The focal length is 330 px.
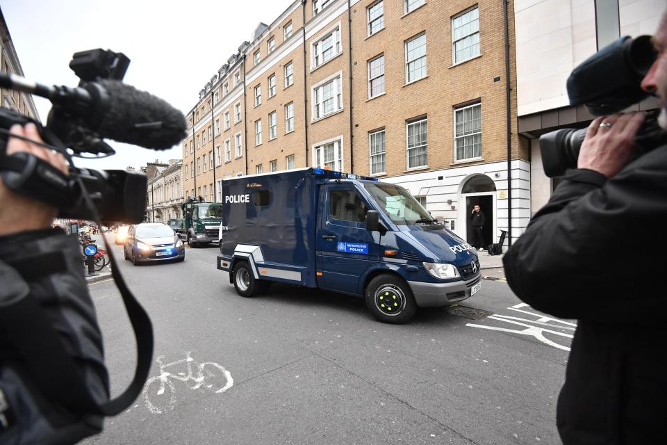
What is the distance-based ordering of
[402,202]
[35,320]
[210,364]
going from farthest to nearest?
[402,202], [210,364], [35,320]

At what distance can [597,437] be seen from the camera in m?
0.97

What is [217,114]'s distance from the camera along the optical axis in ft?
115

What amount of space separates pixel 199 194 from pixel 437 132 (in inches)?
1347

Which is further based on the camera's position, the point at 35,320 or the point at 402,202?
the point at 402,202

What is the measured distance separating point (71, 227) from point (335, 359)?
1388cm

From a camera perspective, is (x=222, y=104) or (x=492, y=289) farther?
(x=222, y=104)

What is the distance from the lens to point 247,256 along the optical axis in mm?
6773

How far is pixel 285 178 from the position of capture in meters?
6.18

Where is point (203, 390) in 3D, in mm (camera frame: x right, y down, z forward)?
(-1207, 1564, 3074)

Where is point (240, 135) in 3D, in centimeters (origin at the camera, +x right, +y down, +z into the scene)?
(-865, -807, 3053)

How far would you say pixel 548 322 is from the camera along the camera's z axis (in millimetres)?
4922

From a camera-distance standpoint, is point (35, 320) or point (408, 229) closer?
point (35, 320)

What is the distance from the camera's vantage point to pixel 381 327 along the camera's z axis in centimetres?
473

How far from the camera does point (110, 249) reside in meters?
1.03

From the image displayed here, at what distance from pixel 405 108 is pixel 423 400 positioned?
1460 centimetres

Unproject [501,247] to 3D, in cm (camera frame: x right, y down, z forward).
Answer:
(629, 95, 1238)

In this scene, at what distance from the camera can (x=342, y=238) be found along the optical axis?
5.46 metres

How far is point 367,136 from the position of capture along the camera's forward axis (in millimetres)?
17453

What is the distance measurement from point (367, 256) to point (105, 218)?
418 cm

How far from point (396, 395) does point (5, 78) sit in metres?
3.15

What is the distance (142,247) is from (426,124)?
41.3 feet

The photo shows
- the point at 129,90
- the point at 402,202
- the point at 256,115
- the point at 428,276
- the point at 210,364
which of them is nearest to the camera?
the point at 129,90
